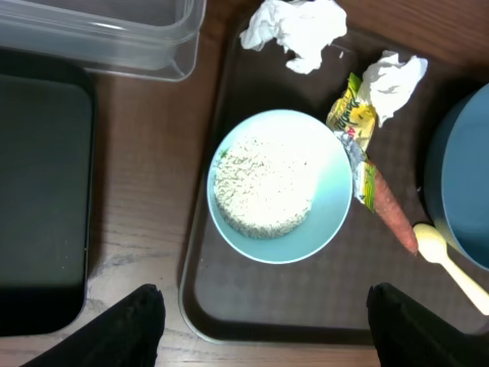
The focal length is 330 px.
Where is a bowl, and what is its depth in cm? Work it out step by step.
Position in the image: (291, 248)
Endpoints: (279, 110), (279, 263)
Apparent size = 263 - 110 = 153 px
Physical size ≈ 12.0 cm
Depth = focal length * physical size / apparent size = 330 * 12.0 / 153 = 25.9 cm
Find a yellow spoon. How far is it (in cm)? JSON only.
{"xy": [431, 243], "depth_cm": 34.6}
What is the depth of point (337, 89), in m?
0.32
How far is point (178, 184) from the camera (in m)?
0.28
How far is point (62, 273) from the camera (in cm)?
25.6
